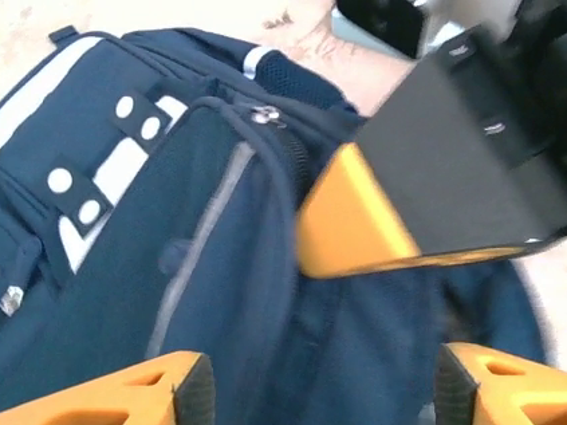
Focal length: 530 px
Length of the straight line joining pixel (x=8, y=8) and pixel (x=371, y=260) in metres? Digits only.

0.564

How far into the scene is pixel (x=378, y=22), counting from the camera in metres? Digits only.

0.179

Given pixel (x=8, y=8) and pixel (x=371, y=260), return the one closer to the camera.

pixel (x=371, y=260)

For this photo, is pixel (x=252, y=34) or pixel (x=410, y=6) closer to the camera?

pixel (x=410, y=6)

Which is at a greater distance from the camera, pixel (x=79, y=207) or pixel (x=153, y=27)?

pixel (x=153, y=27)

